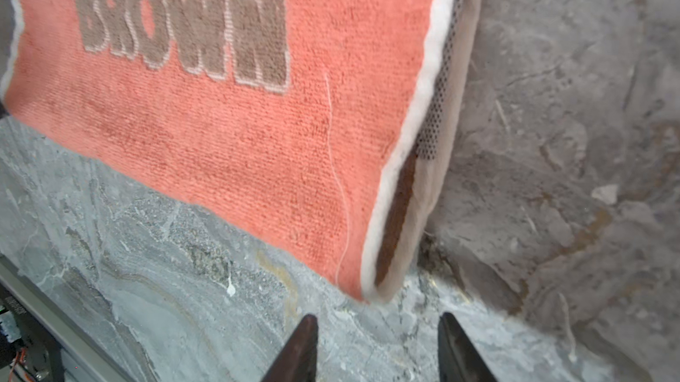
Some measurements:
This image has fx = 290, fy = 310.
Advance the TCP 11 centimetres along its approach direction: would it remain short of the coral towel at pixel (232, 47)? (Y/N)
N.
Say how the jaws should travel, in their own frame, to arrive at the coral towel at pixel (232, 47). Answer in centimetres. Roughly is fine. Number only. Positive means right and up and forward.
(-6, 7, 6)
